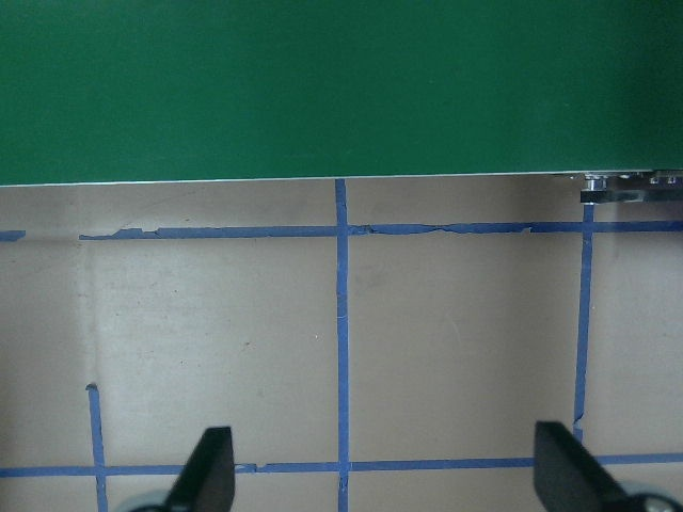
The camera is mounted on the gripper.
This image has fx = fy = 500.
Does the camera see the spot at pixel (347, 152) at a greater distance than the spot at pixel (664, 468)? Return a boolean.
False
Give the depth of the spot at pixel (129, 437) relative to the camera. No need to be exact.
50 cm.
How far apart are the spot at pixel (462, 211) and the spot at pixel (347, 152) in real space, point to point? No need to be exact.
15 cm.
